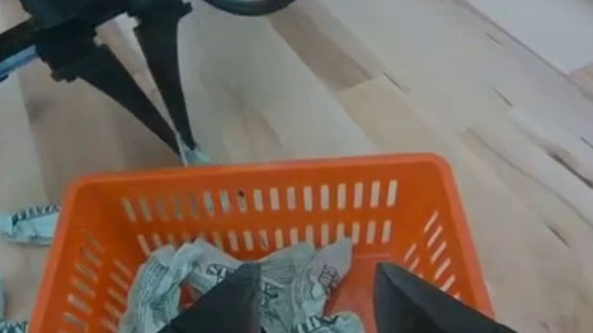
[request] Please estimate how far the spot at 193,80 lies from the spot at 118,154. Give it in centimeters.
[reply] 7.2 cm
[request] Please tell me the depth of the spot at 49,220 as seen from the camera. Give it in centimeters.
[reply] 24.0 cm, roughly.
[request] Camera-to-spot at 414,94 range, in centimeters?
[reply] About 30.5 cm.
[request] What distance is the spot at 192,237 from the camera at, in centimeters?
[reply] 22.1 cm.
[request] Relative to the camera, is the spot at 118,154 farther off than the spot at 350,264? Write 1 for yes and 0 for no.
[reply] 1
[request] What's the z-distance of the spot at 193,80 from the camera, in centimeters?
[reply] 32.1 cm or so.
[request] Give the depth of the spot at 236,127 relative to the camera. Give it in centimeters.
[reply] Estimated at 29.2 cm.
